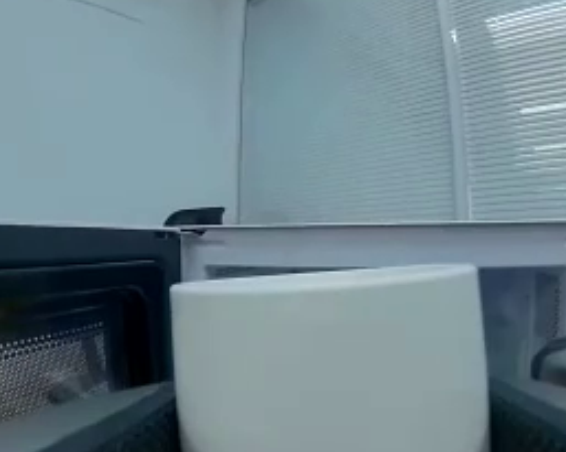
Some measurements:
### Does the cup @ [329, 444] lie beyond 0.09 meters of the camera?
no

### the camera and the surface at [181, 168] less than 1.3 meters apart?
no

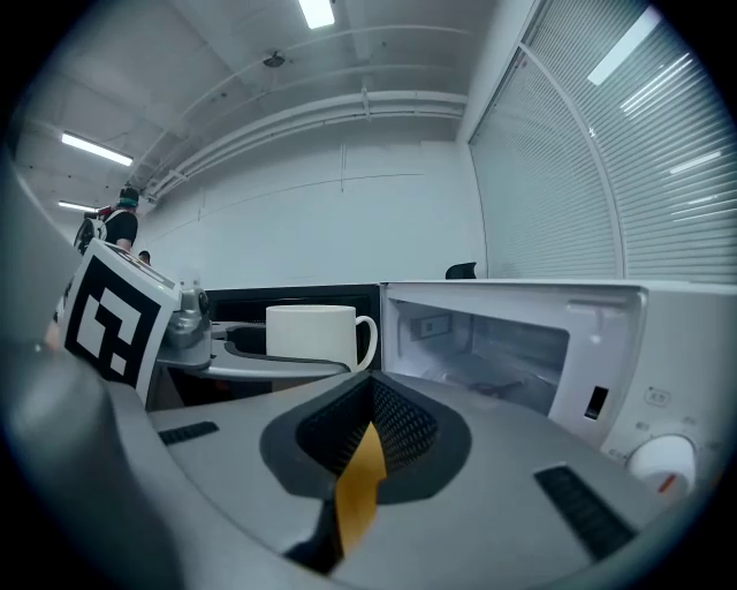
### Does the surface at [399, 168] lie beyond 4 meters of the camera?
no

### the camera and the empty microwave @ [495, 346] less than 0.2 meters apart?
no

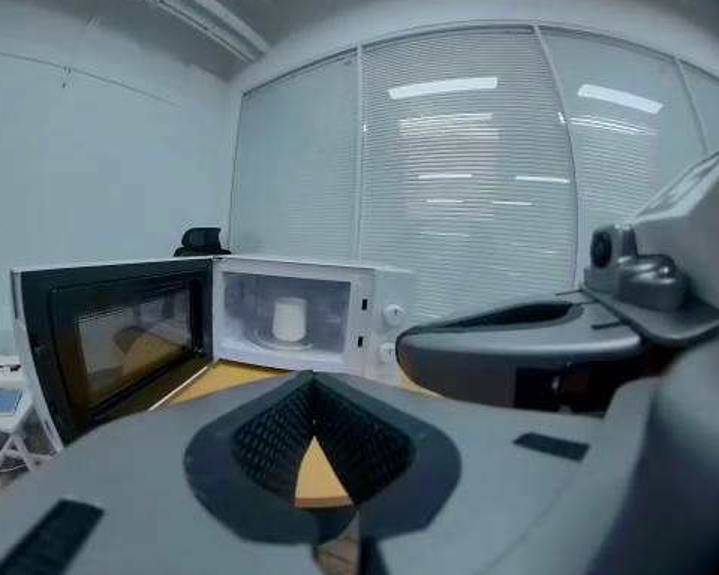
### Does the surface at [294, 208] lie beyond 0.72 meters of the camera?
yes

### the camera and the cup @ [288, 319] less than 1 meter apart?
yes

